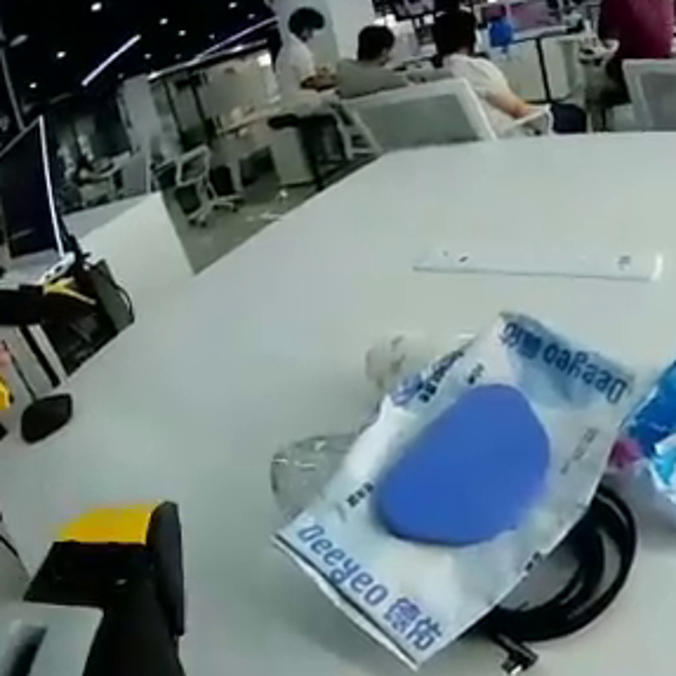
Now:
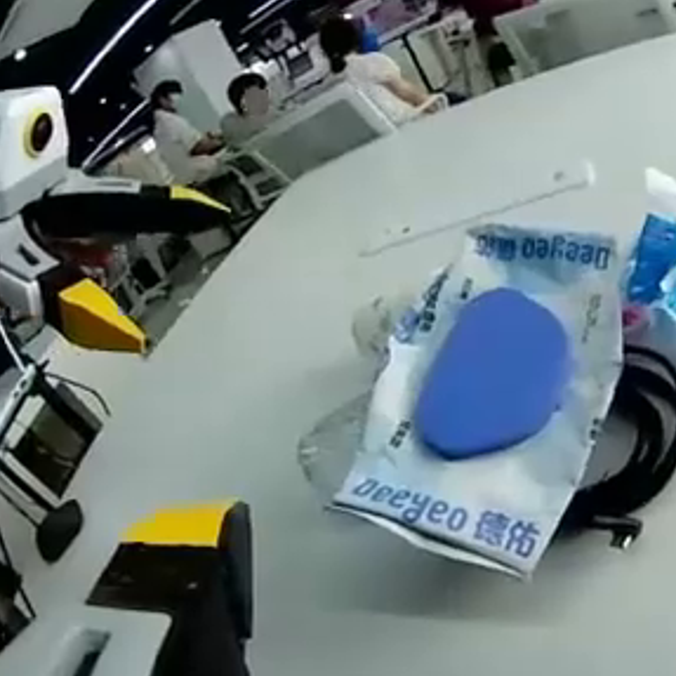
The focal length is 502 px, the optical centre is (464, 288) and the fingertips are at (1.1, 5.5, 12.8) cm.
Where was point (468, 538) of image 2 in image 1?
[379, 616]
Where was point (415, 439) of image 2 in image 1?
[372, 504]
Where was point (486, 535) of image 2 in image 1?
[394, 619]
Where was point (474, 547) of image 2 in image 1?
[382, 626]
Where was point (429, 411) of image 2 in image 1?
[394, 483]
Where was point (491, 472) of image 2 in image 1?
[426, 563]
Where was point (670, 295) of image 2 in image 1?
[662, 458]
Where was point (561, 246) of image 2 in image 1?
[582, 364]
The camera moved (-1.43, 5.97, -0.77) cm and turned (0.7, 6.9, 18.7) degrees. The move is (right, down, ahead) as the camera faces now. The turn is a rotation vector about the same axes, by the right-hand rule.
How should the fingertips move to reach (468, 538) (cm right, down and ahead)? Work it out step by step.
Same point in image 1: (379, 616)
Lens distortion: too large to triangulate
Depth by eye ≈ 21.4 cm
Right of the camera ≈ 0.2 cm
Down from the camera ≈ 11.7 cm
Offset = (right, down, depth) - fingertips = (0.2, 11.7, 21.4) - (1.1, 5.5, 12.8) = (-0.9, 6.2, 8.6) cm
Between the fingers? no
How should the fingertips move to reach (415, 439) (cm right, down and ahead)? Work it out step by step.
Same point in image 1: (372, 504)
Lens distortion: too large to triangulate
Depth by eye ≈ 26.4 cm
Right of the camera ≈ -2.7 cm
Down from the camera ≈ 8.2 cm
Offset = (right, down, depth) - fingertips = (-2.7, 8.2, 26.4) - (1.1, 5.5, 12.8) = (-3.8, 2.7, 13.6) cm
Between the fingers? no
